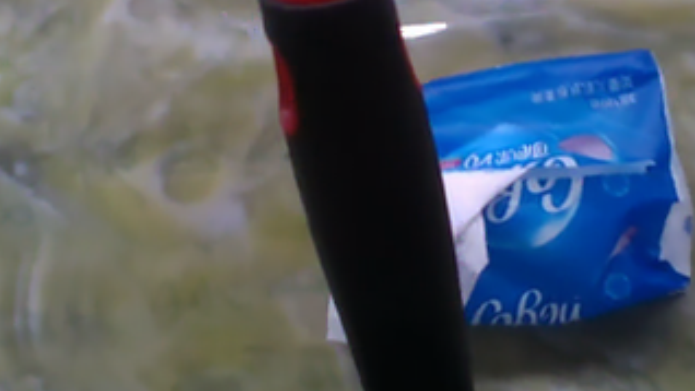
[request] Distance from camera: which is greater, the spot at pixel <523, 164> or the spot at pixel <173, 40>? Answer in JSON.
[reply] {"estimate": "spot at pixel <173, 40>"}
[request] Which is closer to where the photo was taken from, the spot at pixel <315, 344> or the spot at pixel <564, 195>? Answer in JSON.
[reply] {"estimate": "spot at pixel <564, 195>"}
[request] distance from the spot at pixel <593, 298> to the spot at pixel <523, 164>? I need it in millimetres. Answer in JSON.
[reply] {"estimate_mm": 58}
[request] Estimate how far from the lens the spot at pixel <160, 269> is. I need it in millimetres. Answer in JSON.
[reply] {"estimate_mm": 449}
